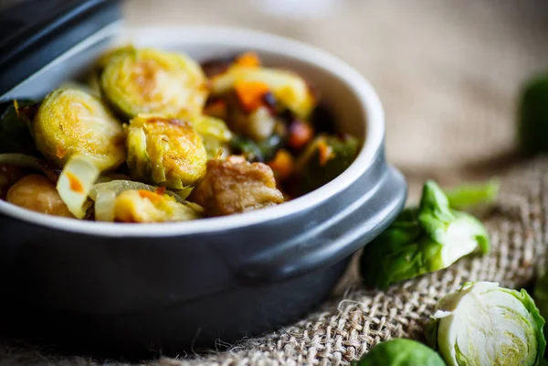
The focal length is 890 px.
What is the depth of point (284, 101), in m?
0.295
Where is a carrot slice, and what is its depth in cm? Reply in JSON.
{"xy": [250, 94], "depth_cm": 28.9}
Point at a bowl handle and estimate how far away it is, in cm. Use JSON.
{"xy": [335, 233], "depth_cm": 23.8}
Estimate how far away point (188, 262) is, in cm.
22.4
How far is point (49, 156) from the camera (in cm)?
24.5
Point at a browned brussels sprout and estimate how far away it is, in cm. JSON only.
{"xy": [153, 83], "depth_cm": 26.8}
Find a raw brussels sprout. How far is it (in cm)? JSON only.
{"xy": [422, 241], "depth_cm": 26.6}
